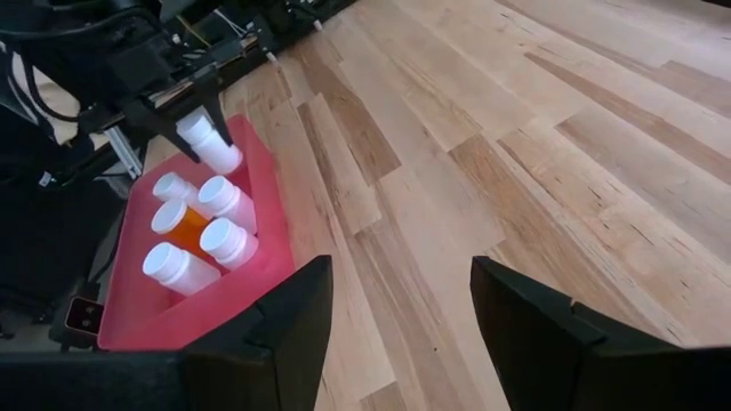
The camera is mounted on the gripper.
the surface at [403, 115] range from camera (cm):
44.2
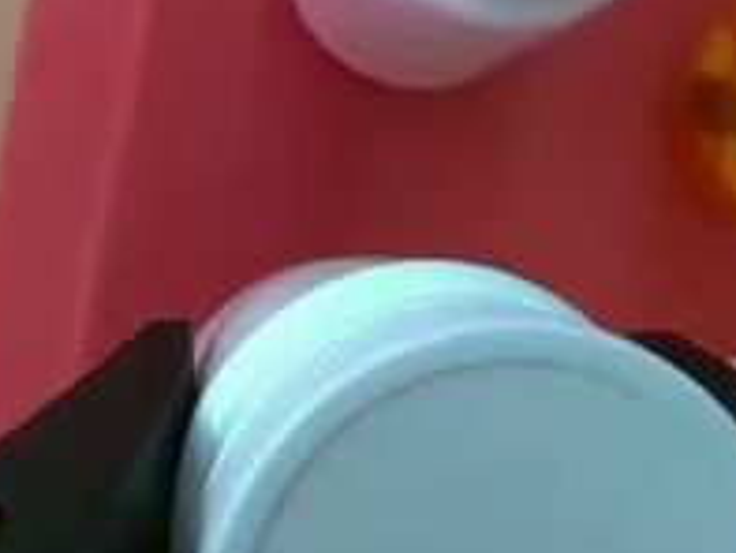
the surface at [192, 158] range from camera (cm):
18.0
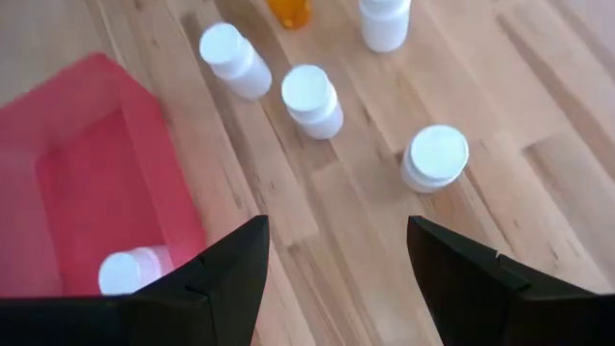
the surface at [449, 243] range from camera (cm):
8.1
